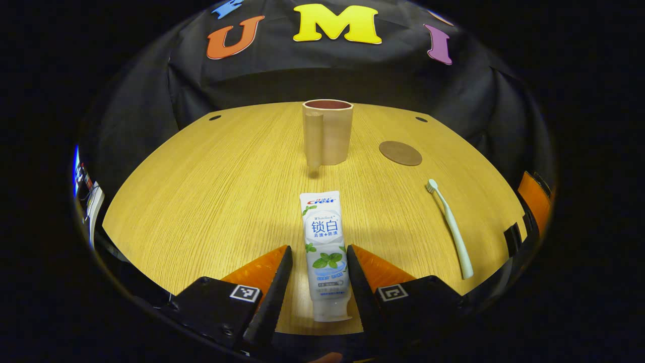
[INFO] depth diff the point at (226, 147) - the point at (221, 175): 6 cm.
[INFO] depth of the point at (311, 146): 18 cm.
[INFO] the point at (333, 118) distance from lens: 17 cm.
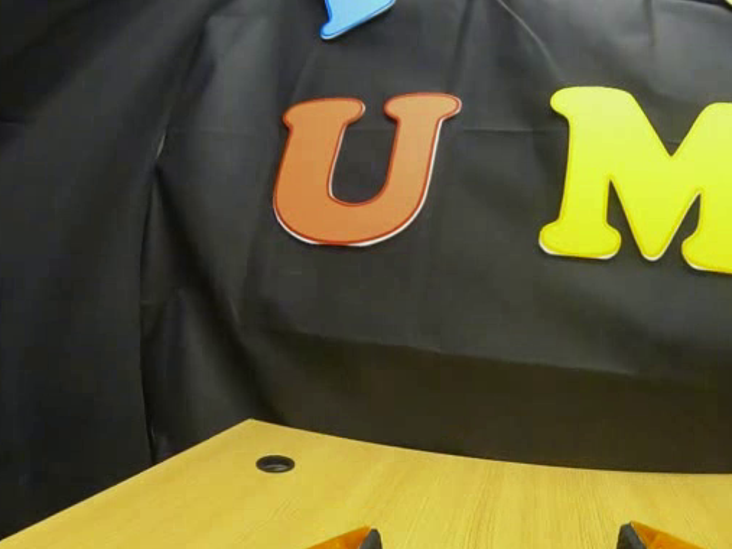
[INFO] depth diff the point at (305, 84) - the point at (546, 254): 18 cm.
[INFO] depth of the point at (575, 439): 52 cm.
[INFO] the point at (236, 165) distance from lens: 69 cm.
